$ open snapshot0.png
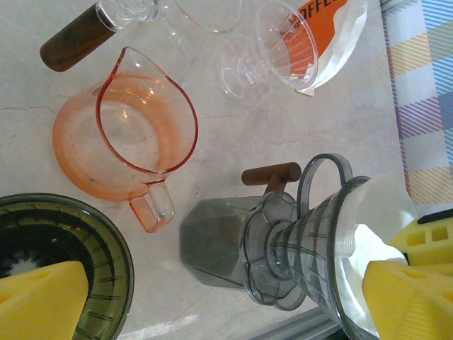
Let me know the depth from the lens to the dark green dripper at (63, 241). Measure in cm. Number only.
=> 18.4
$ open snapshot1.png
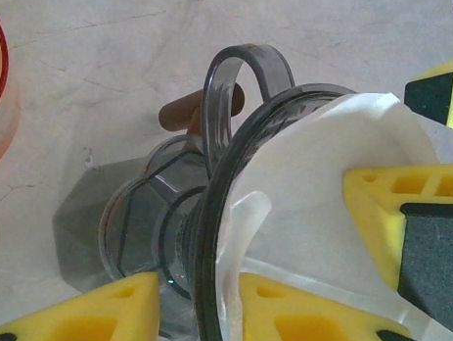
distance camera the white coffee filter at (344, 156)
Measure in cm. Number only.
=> 13.5
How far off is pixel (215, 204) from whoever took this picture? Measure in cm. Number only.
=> 9.4
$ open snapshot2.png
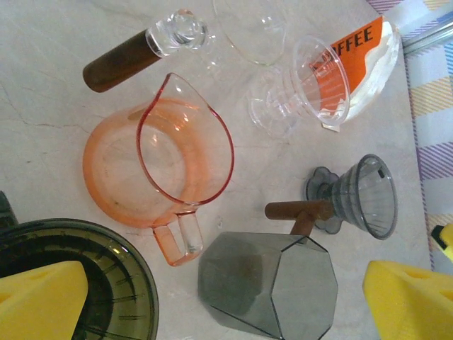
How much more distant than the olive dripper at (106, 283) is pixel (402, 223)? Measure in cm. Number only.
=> 39.6
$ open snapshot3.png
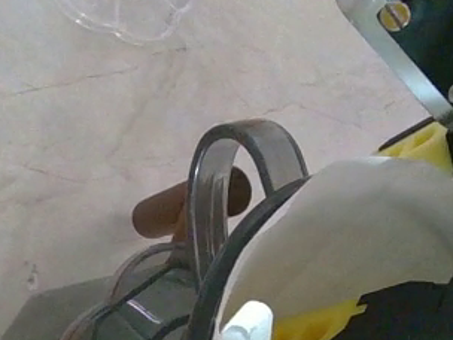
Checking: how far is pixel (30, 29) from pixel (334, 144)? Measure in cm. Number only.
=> 20.7
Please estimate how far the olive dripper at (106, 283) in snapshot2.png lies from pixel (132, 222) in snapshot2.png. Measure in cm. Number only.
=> 6.8
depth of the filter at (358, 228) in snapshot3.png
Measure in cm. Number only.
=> 13.2
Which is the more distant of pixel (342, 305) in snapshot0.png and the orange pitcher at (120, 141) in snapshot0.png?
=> orange pitcher at (120, 141) in snapshot0.png
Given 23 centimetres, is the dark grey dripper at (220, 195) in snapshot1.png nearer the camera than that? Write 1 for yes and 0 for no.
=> 1
